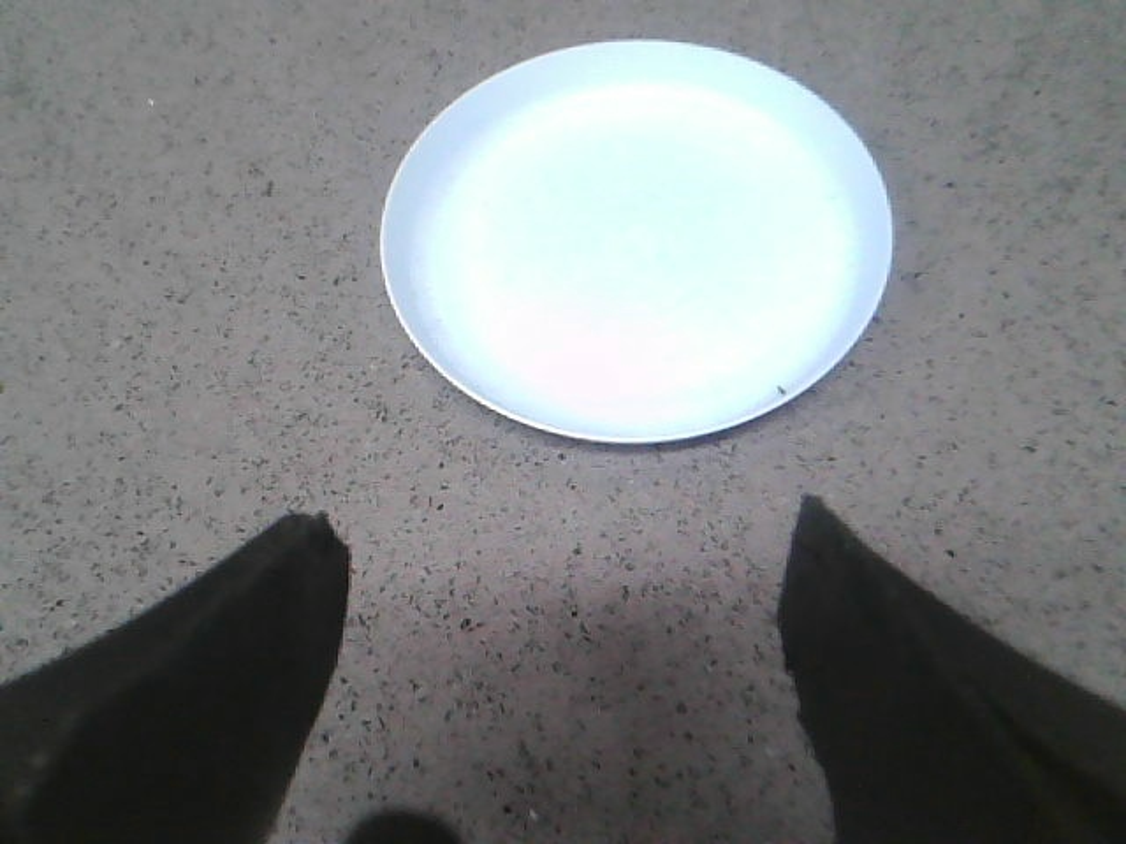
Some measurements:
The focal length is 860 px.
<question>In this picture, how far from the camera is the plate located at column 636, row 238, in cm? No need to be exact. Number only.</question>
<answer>34</answer>
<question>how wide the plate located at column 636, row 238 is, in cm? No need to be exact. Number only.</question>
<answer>18</answer>
